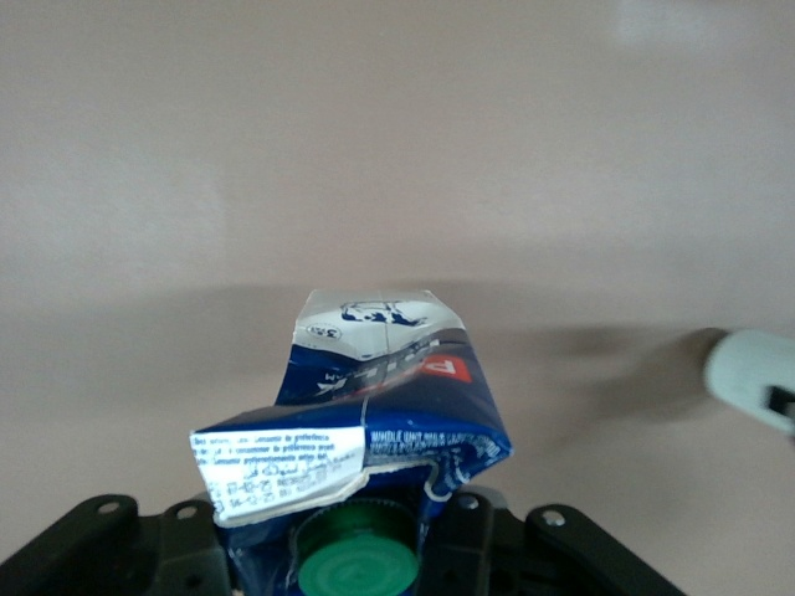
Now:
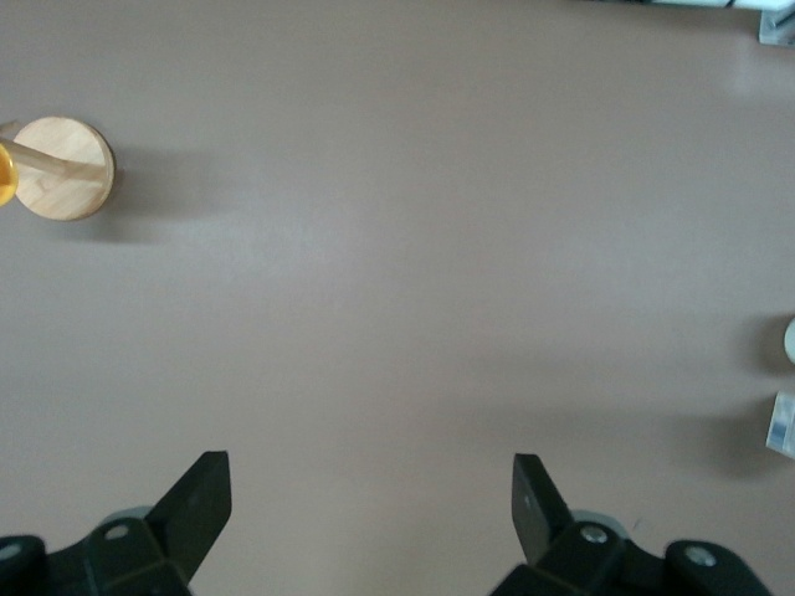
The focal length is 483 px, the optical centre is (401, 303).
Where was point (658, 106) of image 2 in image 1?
[516, 59]
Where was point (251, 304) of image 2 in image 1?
out of view
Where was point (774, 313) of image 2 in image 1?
[668, 338]
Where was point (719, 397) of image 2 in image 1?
[603, 449]
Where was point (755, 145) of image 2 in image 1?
[645, 116]
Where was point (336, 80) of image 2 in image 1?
out of view
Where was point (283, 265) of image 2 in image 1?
out of view
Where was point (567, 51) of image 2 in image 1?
out of view
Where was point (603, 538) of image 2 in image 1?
on the gripper
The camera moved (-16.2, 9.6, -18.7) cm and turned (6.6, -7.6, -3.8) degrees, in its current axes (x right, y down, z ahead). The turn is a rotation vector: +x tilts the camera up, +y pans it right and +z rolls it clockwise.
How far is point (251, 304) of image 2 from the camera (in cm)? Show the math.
In image 1: out of view, so can't triangulate
Estimated depth ≈ 62.6 cm
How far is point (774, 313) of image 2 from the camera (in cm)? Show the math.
In image 1: (668, 338)
Lens distortion: small
With the camera's turn undone = (668, 338) rotated by (-6.6, 7.6, 3.8) degrees = (760, 422)
Shift in y = 422 - 313 = 109 px
Pixels from centre = 422 - 303 = 119 px
Depth = (focal length * move down - pixels from centre * move ahead) / shift = (483 * 9.6 - 119 * (-18.7)) / 109 = (4636.8 - (-2225.3)) / 109 = 6862.1 / 109 = 63.0 cm
